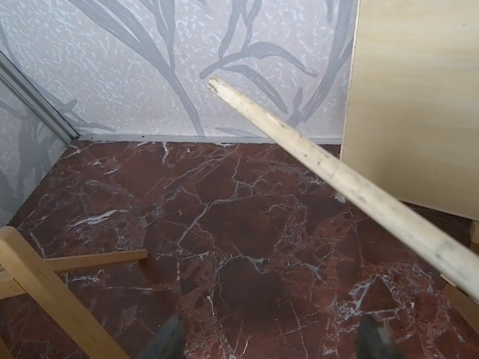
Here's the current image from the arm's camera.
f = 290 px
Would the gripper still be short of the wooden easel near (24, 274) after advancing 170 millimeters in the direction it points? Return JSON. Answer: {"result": false}
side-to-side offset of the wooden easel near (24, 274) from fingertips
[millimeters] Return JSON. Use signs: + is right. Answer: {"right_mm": -196}
